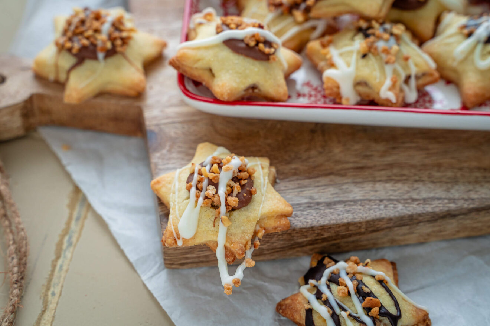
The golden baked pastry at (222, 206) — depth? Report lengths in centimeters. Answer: The golden baked pastry at (222, 206) has a depth from the camera of 28.6 centimeters.
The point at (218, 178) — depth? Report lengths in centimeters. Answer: The point at (218, 178) has a depth from the camera of 28.9 centimeters.
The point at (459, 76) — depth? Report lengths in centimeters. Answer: The point at (459, 76) has a depth from the camera of 35.2 centimeters.
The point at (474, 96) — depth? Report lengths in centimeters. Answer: The point at (474, 96) has a depth from the camera of 33.9 centimeters.
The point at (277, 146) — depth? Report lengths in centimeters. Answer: The point at (277, 146) has a depth from the camera of 33.8 centimeters.
